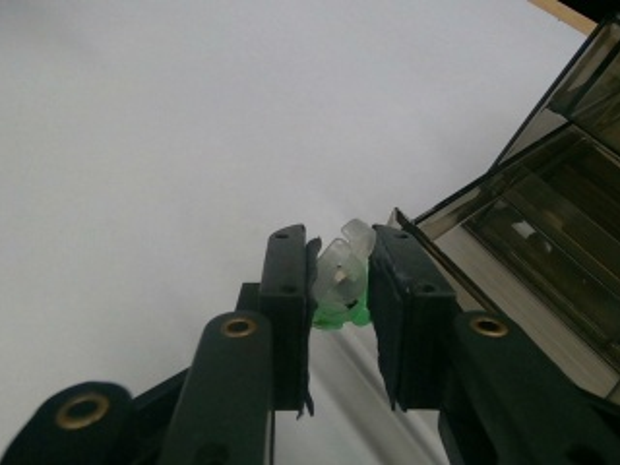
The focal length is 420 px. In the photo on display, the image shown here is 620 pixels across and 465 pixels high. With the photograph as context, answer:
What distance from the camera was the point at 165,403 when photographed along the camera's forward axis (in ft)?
0.204

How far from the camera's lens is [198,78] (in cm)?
24.0

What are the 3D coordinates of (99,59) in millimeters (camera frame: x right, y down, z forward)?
(-119, -99, 235)

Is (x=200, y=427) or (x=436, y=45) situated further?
(x=436, y=45)

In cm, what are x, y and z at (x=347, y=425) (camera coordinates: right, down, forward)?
(1.3, 6.6, 14.3)

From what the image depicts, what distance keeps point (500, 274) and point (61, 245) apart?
7.40 inches

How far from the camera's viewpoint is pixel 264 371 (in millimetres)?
59

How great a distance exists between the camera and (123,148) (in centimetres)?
19.9

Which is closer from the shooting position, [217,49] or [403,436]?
[403,436]

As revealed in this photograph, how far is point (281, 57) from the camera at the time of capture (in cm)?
26.8

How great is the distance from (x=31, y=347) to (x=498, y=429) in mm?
147

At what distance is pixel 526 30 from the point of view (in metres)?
0.356

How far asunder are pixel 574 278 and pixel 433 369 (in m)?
0.136

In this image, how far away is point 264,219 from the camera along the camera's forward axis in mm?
188

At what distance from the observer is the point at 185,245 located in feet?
0.569

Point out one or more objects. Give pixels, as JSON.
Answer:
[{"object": "open drawer", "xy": [568, 262]}]

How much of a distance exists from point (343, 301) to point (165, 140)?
0.153m

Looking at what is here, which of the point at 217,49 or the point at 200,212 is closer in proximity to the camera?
the point at 200,212
